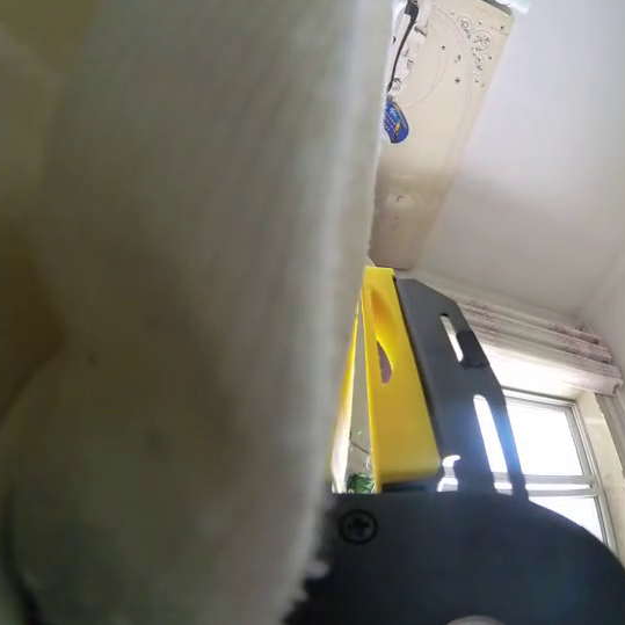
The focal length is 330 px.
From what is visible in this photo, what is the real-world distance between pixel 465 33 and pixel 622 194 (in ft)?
7.630

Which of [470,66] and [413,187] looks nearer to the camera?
[470,66]

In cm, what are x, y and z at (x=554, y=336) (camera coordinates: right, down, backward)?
(257.4, 31.7, -288.4)

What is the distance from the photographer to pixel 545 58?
71.96 inches

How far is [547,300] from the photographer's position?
10.507 feet

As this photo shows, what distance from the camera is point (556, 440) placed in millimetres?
2722

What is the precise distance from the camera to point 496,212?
9.268 feet

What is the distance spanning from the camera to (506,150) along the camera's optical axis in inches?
96.22

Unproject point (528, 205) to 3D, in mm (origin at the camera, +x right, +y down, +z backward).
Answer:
(2141, -1049, -2681)

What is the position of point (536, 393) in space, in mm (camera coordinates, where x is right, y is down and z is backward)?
(2367, 935, -2939)

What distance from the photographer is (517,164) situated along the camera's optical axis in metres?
2.482

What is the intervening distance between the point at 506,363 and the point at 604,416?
1.449 m

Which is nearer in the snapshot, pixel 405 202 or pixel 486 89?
pixel 486 89

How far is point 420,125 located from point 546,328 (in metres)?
2.509

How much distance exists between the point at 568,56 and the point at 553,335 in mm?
2851

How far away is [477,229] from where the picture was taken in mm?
2982

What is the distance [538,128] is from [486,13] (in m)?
1.164

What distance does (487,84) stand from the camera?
2143mm

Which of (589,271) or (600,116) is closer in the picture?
(600,116)

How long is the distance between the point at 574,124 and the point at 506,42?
102.7 centimetres

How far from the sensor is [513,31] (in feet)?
5.887
